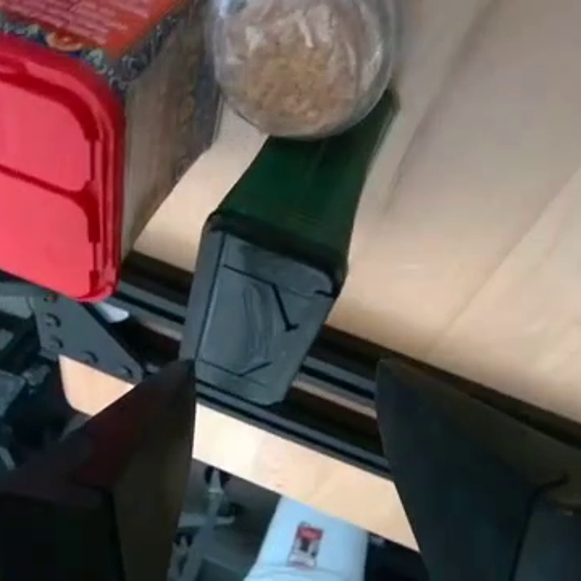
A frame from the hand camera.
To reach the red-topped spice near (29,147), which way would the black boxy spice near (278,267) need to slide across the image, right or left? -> left
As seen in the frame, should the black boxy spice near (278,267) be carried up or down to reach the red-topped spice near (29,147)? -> up
